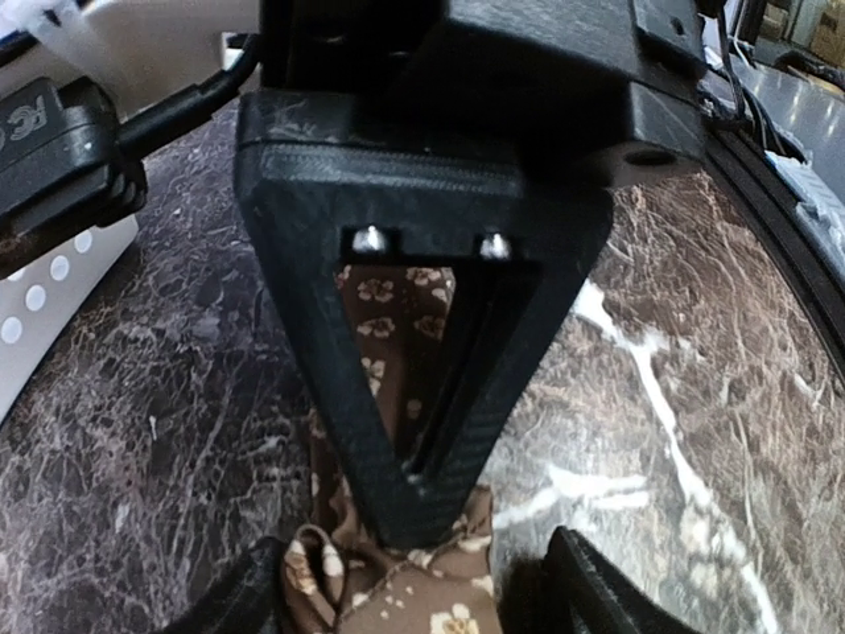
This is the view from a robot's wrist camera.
Measured at the fingertips, my distance to the brown floral cloth at (x=347, y=584) is 18 millimeters.
Along the tool axis, the white basket at (x=45, y=293) sits beyond the tool tip by 53 millimeters.
Relative to where the gripper currently aims, the white basket at (x=45, y=293) lies 132 millimeters left and 45 millimeters up.
